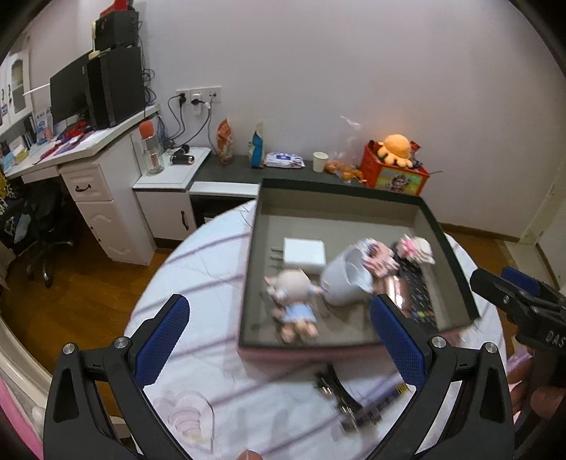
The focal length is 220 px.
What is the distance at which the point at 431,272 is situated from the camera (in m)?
0.272

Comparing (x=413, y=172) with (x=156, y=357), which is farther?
(x=413, y=172)

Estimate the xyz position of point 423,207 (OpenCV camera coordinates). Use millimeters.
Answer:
(248, -44, 309)

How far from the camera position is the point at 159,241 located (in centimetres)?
111.9

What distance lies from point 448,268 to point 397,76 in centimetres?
103.0

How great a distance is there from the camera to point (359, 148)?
3.480 ft

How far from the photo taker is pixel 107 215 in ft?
2.530

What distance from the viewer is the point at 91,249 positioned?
107.9cm

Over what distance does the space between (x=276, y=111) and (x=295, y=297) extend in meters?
1.000

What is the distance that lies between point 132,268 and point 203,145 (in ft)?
2.648

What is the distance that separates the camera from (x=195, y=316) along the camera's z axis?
8.46 inches

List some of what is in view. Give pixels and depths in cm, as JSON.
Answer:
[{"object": "blue dress", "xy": [293, 300], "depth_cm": 20.9}, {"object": "white power adapter", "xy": [304, 253], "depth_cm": 25.9}]

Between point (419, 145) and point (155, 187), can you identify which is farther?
point (419, 145)

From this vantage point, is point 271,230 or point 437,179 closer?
point 271,230

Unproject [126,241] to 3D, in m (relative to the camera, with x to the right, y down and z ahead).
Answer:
(-0.759, 0.040, 0.906)

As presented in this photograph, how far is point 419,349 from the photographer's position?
0.060 metres

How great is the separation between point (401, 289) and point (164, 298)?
0.889 ft

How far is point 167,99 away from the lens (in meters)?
0.894
